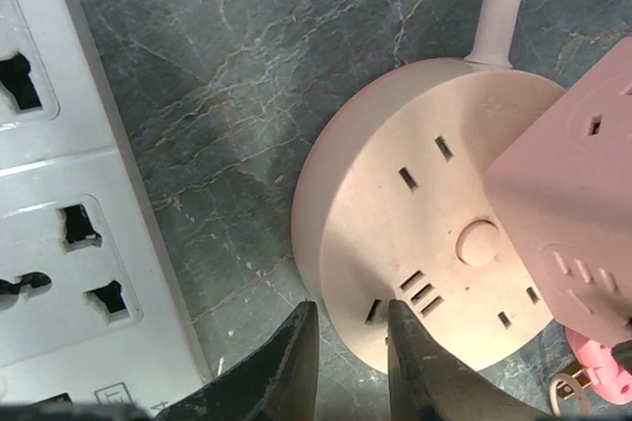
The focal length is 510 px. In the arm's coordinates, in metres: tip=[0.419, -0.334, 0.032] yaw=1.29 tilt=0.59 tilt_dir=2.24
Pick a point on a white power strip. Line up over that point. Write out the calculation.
White power strip: at (6, 229)
Where the gripper would land: (350, 311)
Gap right in the picture ≈ -0.076 m
Gap up in the picture ≈ 0.040 m
Picture right, in the arm's axes = (cos(yaw), sin(yaw)) = (cos(1.29), sin(1.29)) = (0.277, 0.961)
Picture up, in the arm's axes = (-sin(yaw), cos(yaw)) = (-0.961, 0.277)
Move = gap right × picture right + gap up × picture up = -0.076 × (0.277, 0.961) + 0.040 × (-0.961, 0.277) = (-0.059, -0.062) m
New position = tip + move = (0.419, -0.334) + (-0.059, -0.062) = (0.360, -0.396) m
Distance to move = √((-0.059)² + (-0.062)²) = 0.086 m
Already lined up (within 0.02 m)? 0.086 ≥ 0.02, so no
